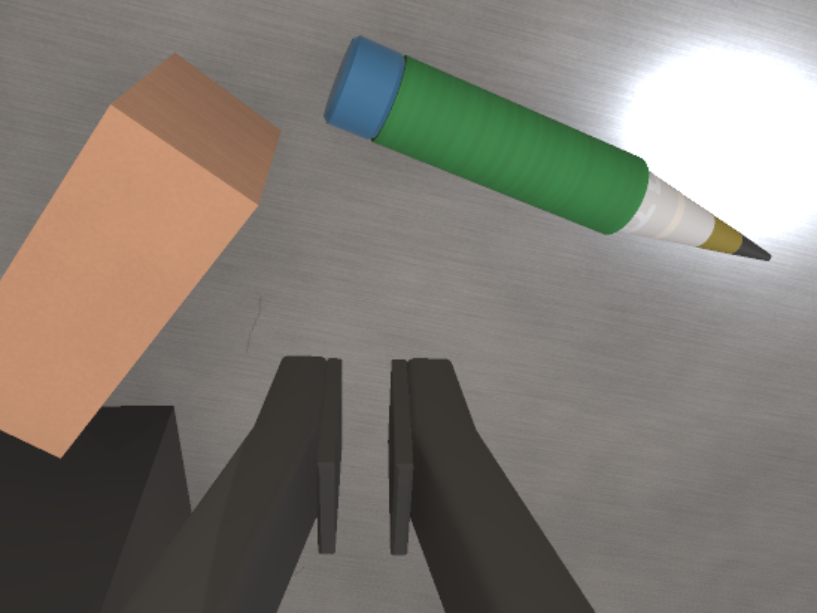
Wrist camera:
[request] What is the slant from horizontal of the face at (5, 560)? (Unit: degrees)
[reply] 90
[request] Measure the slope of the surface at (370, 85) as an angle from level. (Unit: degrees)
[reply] 18
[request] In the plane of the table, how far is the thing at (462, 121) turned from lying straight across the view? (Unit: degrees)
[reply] 24
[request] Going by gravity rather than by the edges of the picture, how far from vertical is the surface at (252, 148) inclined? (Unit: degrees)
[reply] 0
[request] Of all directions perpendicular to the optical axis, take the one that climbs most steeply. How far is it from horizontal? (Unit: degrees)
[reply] 33
